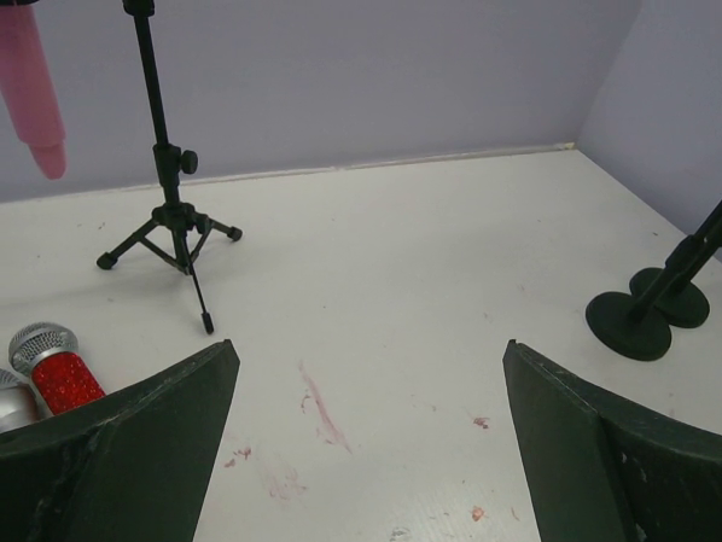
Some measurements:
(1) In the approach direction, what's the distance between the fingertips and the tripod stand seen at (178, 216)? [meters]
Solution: 0.285m
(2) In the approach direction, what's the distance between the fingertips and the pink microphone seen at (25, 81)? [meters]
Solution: 0.245m
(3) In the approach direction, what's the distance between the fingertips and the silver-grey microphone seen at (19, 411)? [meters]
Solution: 0.086m
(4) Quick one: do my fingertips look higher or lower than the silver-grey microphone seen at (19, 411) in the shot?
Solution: higher
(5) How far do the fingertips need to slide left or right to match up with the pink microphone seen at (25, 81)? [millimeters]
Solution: left by 249mm
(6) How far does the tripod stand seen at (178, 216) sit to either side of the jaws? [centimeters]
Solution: left by 20.7cm
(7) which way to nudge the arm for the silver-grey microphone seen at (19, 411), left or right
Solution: left
